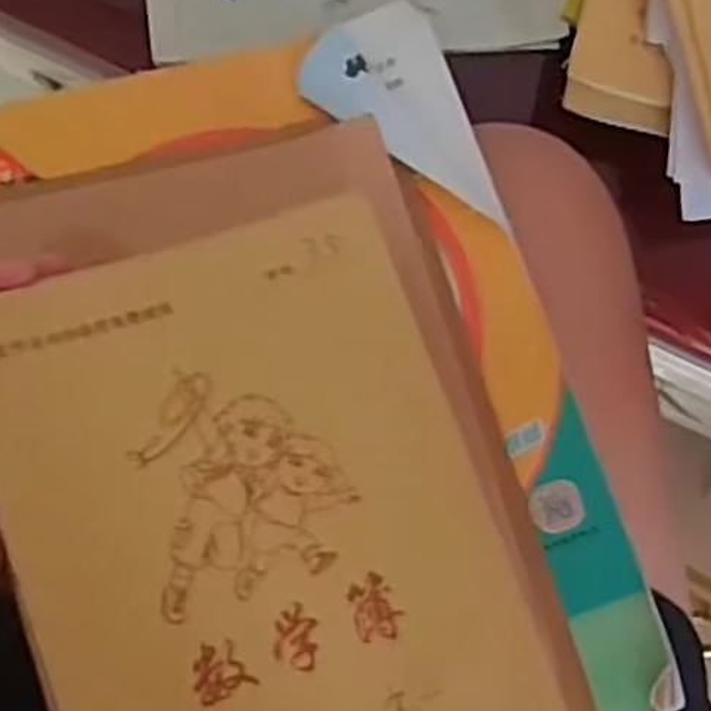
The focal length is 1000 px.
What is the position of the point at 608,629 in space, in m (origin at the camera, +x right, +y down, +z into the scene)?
(0.091, 0.099, 0.344)

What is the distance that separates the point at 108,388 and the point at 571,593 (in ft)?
0.579

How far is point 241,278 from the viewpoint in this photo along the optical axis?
355mm

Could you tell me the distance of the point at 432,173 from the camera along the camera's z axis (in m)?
0.392

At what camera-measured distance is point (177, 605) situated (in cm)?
32.9

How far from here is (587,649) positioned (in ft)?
1.129

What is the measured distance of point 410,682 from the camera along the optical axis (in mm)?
324

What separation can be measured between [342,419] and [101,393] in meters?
0.080

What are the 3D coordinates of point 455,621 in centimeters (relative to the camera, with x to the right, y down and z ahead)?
(3.3, 8.9, 32.6)

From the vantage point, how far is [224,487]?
34.0 cm

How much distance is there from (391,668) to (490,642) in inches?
1.34

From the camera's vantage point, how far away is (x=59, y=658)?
324 millimetres

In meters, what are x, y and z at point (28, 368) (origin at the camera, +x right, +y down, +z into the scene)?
(-0.104, 0.005, 0.337)

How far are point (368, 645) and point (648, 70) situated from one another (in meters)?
0.319

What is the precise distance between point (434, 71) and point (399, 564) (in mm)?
201

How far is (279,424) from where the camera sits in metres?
0.346

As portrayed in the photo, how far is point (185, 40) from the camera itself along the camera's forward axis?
530mm

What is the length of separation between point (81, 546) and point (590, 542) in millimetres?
175
